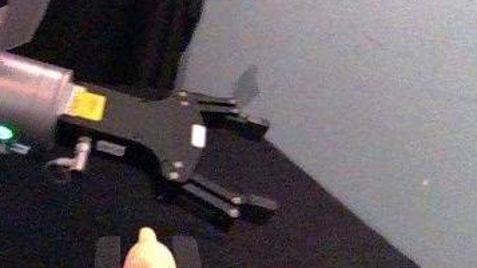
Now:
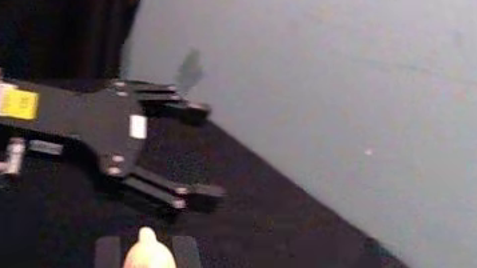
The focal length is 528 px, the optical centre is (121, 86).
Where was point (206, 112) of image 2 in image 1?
[264, 128]
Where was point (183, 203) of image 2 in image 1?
[238, 212]
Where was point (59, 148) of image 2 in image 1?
[122, 150]
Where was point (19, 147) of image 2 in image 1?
[86, 146]
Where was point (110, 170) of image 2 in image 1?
[170, 174]
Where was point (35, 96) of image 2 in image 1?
[103, 99]
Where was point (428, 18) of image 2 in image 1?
out of view
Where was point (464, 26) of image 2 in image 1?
out of view
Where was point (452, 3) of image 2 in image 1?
out of view
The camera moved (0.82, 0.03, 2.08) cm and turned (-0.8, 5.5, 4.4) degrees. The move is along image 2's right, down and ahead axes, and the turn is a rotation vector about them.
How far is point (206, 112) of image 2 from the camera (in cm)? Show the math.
In image 1: (264, 128)
Lens distortion: small
Corrected for the turn = (264, 128) rotated by (0.8, -5.5, -4.4) degrees = (213, 111)
Shift in x = 213 − 206 = 7 px, too small to triangulate
Depth by eye ≈ 37.8 cm
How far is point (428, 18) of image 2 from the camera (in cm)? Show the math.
In image 1: out of view, so can't triangulate
Depth by eye ≈ 46.1 cm
